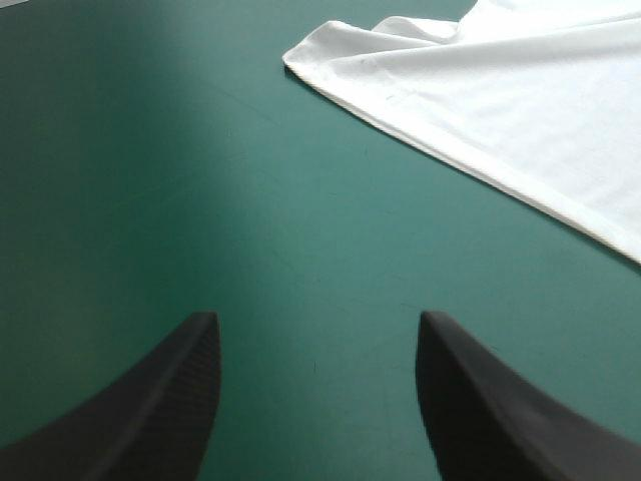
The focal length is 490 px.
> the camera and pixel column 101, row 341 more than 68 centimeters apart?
No
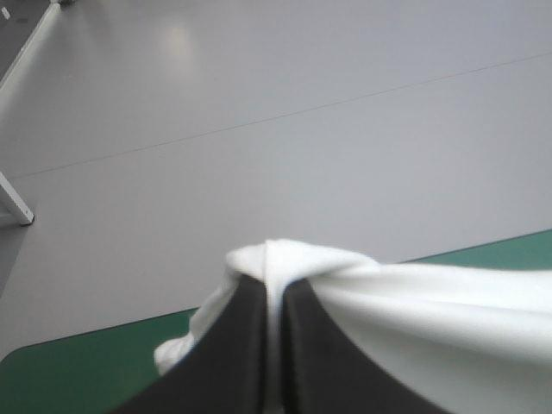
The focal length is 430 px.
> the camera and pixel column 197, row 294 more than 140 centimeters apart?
No
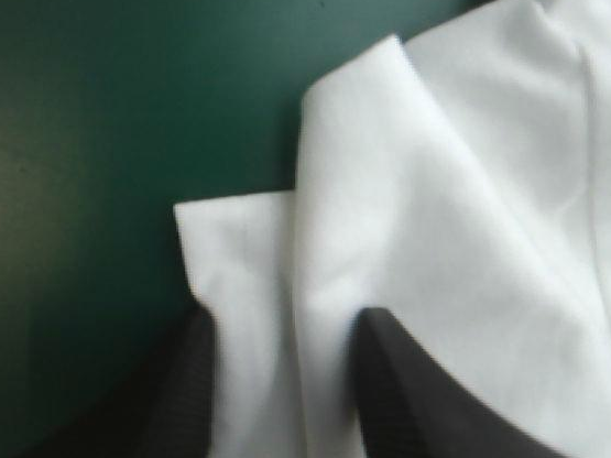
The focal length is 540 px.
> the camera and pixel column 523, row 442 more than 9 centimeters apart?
No
